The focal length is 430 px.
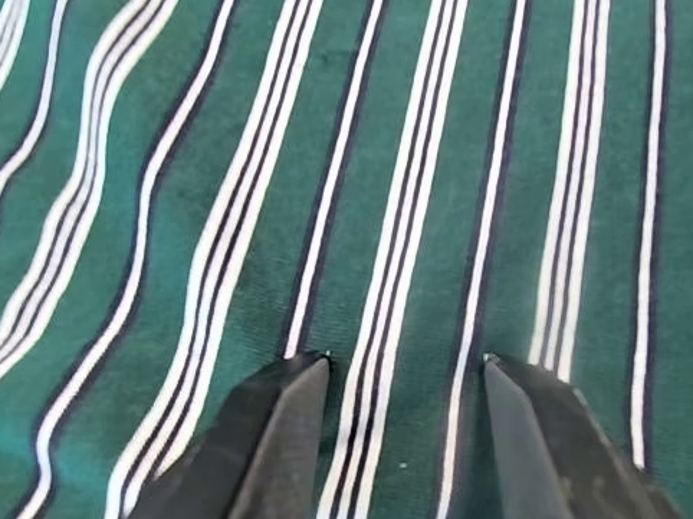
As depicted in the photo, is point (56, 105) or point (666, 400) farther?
point (56, 105)

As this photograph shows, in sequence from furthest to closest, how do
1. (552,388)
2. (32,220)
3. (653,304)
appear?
(32,220), (653,304), (552,388)

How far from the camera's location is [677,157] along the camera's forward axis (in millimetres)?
106

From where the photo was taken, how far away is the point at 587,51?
118 millimetres

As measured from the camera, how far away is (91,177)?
0.127 metres

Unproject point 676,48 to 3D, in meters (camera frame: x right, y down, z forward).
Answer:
(0.087, -0.056, 0.115)

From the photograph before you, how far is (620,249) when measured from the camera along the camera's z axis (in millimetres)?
101

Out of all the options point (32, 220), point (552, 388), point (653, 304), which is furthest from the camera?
point (32, 220)

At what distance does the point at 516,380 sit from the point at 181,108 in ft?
0.360

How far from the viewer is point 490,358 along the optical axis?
0.081 metres

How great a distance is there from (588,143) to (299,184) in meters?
0.075

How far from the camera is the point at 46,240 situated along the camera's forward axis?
122mm

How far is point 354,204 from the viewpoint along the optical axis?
4.47 inches

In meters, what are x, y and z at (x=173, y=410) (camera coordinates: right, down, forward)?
(-0.038, 0.033, 0.097)

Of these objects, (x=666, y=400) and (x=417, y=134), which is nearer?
(x=666, y=400)

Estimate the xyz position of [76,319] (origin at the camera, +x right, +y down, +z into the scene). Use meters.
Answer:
(-0.063, 0.015, 0.109)

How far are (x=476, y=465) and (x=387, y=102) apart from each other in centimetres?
9.4

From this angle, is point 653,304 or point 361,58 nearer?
point 653,304

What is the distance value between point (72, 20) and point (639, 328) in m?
0.172

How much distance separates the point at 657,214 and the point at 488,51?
2.42 inches

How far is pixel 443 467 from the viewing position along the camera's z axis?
0.286 feet

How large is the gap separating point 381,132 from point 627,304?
0.246 feet

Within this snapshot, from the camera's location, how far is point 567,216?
0.105 metres
